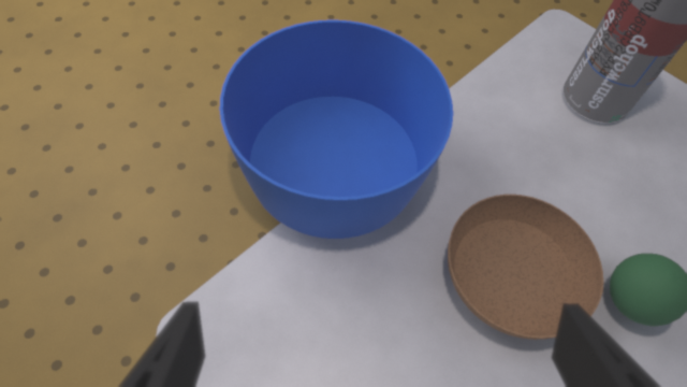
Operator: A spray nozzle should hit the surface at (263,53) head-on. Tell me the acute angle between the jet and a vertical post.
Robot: 84 degrees
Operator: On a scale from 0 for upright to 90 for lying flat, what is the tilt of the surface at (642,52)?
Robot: 0 degrees
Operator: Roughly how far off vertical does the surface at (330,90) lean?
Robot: 12 degrees
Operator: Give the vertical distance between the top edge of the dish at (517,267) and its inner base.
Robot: 0.02 metres
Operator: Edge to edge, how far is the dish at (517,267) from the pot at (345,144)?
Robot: 0.03 metres
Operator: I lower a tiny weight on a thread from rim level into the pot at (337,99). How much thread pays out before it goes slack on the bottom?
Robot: 0.06 metres
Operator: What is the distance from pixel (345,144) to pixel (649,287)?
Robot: 0.21 metres
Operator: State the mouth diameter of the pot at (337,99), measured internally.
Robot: 0.14 metres
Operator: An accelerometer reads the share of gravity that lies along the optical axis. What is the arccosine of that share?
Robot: 31 degrees
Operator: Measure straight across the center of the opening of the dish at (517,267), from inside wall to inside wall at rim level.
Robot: 0.09 metres
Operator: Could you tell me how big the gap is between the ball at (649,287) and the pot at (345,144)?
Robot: 0.13 metres
